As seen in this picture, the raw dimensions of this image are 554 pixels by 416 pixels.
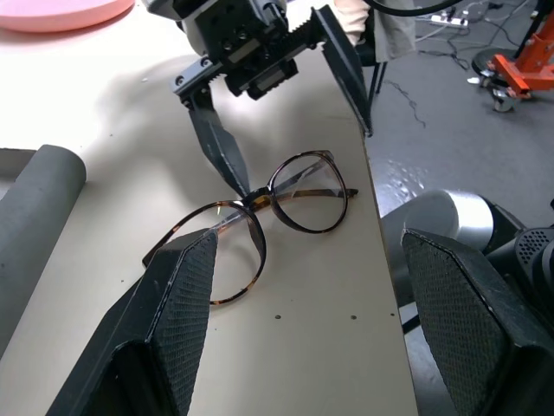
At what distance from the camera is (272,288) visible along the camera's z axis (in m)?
0.168

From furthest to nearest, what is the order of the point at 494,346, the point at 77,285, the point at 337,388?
the point at 77,285 → the point at 337,388 → the point at 494,346

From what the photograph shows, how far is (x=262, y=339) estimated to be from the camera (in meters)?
0.151

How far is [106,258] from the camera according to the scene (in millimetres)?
178

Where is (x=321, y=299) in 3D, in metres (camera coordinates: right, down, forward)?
(0.021, 0.043, 0.164)

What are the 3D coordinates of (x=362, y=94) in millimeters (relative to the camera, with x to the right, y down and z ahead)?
(45, -62, 182)

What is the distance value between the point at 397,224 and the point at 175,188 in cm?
27.0

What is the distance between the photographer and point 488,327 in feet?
0.206

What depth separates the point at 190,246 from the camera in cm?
8.5

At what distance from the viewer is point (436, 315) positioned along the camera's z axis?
0.083m

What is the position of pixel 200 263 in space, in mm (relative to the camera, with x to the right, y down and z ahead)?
(-20, 14, 90)

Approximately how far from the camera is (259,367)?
0.143m

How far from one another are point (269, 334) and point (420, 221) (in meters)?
0.270

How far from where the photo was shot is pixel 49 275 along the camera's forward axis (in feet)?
0.561

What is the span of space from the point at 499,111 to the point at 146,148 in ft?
5.194

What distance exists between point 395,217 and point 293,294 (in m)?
0.269

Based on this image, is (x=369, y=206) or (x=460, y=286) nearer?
(x=460, y=286)

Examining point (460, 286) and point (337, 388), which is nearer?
point (460, 286)

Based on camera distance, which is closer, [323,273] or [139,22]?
[323,273]

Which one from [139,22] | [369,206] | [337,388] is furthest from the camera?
[139,22]

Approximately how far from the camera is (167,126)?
25.1 centimetres

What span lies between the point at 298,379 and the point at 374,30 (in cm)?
109.4
